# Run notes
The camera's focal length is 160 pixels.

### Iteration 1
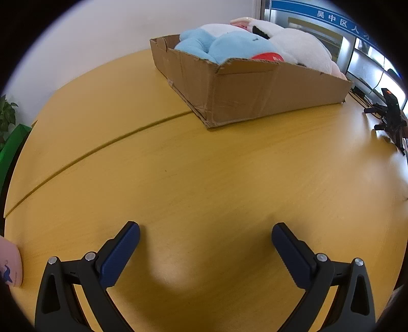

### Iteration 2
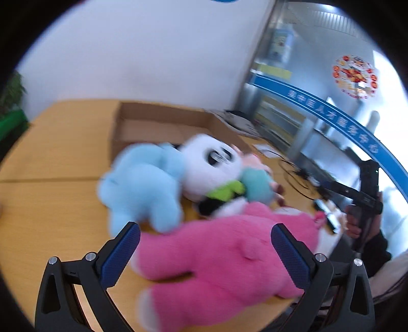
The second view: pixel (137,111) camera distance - 59.4 cm.
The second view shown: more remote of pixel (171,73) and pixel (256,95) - Pixel (256,95).
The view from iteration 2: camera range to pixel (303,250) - 7.0 cm.
